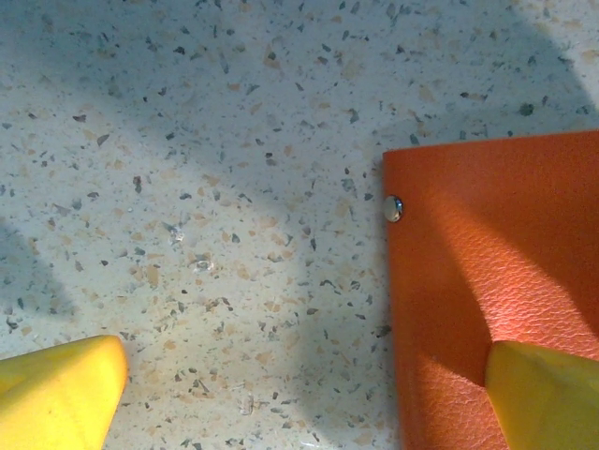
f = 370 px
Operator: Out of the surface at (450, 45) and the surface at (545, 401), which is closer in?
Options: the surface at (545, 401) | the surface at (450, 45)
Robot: the surface at (545, 401)
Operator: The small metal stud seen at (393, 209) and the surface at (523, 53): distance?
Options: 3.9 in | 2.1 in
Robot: 2.1 in
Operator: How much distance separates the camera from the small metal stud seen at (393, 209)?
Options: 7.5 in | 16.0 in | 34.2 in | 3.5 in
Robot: 3.5 in
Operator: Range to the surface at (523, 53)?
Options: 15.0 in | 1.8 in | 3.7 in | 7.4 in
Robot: 3.7 in
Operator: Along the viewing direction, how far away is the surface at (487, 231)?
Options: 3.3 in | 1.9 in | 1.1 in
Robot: 3.3 in
